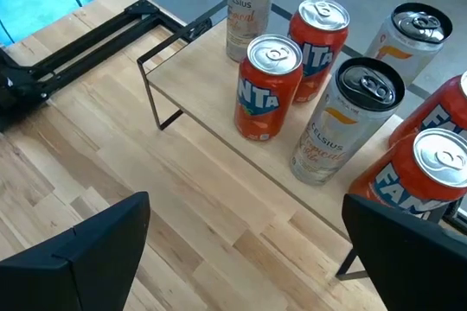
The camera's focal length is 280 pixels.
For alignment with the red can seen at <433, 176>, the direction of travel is right.
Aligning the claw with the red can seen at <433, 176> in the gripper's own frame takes 15.4 cm right and 3.8 cm down.
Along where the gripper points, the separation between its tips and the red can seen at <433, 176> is 10.5 cm.
